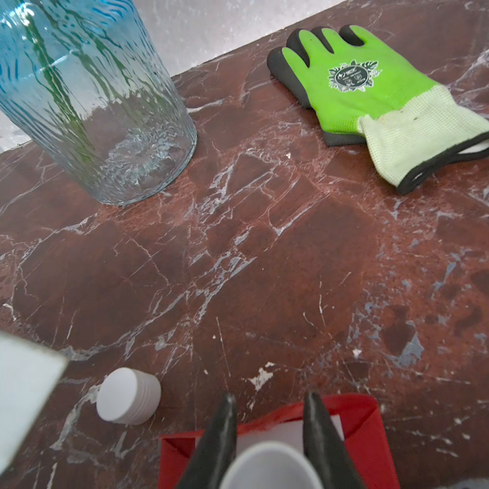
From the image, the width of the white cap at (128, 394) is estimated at 3 centimetres.
